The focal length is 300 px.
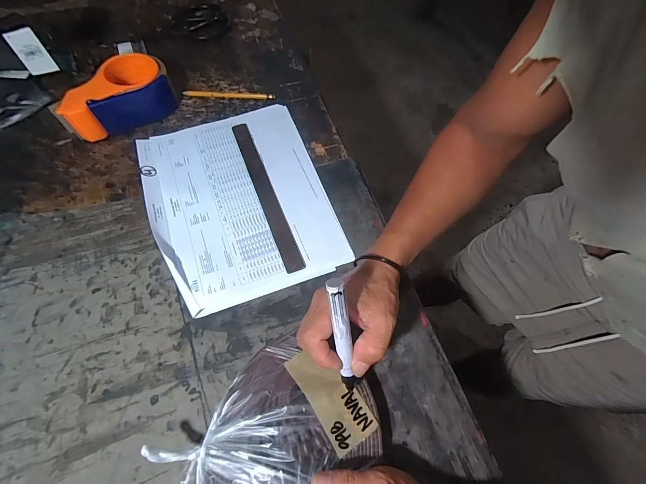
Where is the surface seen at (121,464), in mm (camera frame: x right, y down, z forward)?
(-194, 213, 284)

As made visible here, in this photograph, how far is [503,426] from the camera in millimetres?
1135

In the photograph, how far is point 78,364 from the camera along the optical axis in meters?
0.320

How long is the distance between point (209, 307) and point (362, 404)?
199 millimetres

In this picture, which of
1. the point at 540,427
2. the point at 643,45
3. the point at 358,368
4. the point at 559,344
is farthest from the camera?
the point at 540,427

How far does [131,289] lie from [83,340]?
0.068 meters

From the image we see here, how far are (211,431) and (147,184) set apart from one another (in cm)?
32.6

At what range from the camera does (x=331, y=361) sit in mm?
252

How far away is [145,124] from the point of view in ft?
1.559

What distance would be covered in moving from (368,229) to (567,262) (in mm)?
327

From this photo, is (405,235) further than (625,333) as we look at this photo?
No

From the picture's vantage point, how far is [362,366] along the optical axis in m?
0.258

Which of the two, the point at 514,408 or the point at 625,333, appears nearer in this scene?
the point at 625,333

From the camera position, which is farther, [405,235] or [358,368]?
[405,235]

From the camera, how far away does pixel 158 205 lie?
40.3cm

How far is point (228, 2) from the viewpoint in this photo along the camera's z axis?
0.622 metres

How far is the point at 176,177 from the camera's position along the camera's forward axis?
1.409ft

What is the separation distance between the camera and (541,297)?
50.6cm

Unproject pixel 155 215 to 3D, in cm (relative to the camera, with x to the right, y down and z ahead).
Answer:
(-22.4, -3.5, 39.6)

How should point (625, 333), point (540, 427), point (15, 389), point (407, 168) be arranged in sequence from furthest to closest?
point (407, 168) > point (540, 427) > point (625, 333) > point (15, 389)

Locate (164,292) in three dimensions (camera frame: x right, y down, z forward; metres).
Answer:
(-0.191, 0.061, 0.357)

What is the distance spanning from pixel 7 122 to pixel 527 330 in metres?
0.922

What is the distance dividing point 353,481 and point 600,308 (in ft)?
1.390
